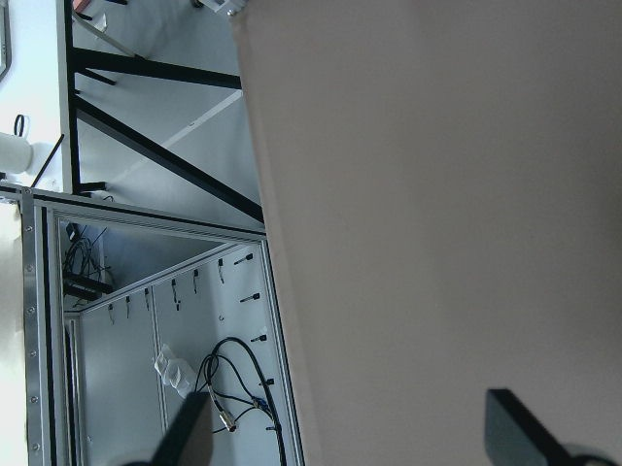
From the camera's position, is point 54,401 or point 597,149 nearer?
point 597,149

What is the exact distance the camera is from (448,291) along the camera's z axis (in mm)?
363

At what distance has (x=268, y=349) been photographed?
1277 mm

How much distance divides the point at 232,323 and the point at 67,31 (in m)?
0.867

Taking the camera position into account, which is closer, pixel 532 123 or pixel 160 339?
pixel 532 123

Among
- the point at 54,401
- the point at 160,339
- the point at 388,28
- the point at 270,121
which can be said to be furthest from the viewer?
the point at 160,339

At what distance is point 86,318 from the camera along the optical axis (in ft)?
6.033

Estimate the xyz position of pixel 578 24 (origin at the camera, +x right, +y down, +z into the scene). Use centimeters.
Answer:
(19.9, -15.7, 33.4)

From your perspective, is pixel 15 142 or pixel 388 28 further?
pixel 15 142

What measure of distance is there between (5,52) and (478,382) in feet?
4.467

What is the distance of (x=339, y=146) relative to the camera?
1.424 ft

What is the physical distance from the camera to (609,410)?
288mm

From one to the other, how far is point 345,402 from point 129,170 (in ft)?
5.718

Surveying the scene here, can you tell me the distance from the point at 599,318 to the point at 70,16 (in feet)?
3.941

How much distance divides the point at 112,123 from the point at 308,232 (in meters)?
0.815

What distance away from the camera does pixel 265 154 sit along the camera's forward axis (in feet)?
1.571

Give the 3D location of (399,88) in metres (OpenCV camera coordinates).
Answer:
(0.079, -0.132, 0.406)

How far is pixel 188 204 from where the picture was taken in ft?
5.314

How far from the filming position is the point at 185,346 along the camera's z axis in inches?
57.94

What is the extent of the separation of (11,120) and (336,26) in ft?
3.194

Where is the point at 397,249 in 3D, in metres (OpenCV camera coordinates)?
(0.075, 0.012, 0.393)

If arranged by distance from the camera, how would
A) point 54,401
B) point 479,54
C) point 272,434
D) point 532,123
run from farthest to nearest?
point 272,434 > point 54,401 > point 479,54 > point 532,123

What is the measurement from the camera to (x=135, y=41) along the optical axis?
200.3 cm
